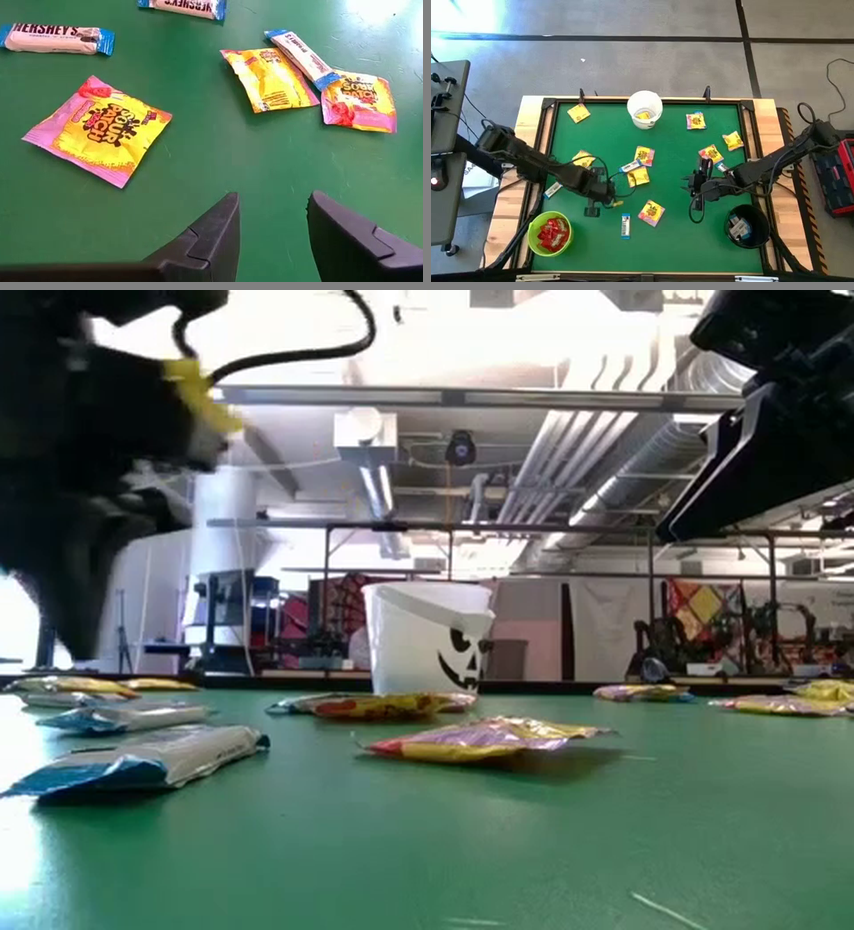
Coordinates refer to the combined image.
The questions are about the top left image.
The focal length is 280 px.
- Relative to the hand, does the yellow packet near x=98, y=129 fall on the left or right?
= left
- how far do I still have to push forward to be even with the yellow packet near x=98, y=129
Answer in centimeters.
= 11.3
